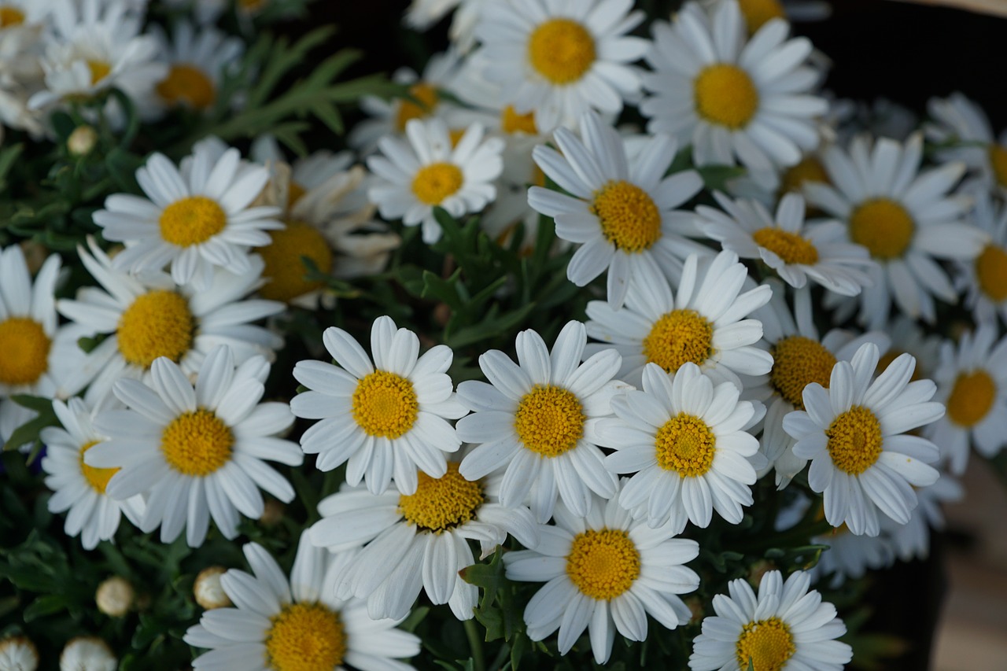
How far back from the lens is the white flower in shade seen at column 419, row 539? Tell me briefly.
Roughly 8.8 inches from the viewpoint.

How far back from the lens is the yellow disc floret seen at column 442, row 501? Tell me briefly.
Roughly 8.8 inches from the viewpoint.

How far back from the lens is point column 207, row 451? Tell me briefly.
Roughly 9.2 inches from the viewpoint.

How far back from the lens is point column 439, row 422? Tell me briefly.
Roughly 8.6 inches from the viewpoint.

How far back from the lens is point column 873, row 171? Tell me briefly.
Roughly 11.6 inches from the viewpoint.

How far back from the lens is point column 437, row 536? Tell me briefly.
Roughly 8.7 inches from the viewpoint.

